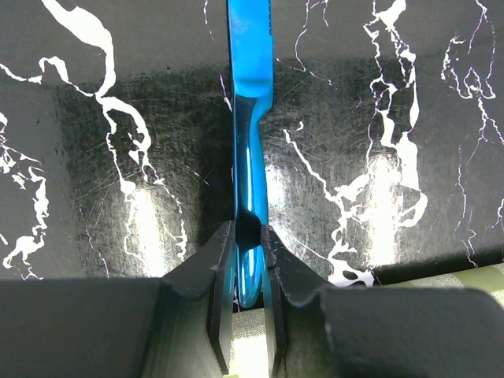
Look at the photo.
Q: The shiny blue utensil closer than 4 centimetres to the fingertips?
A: No.
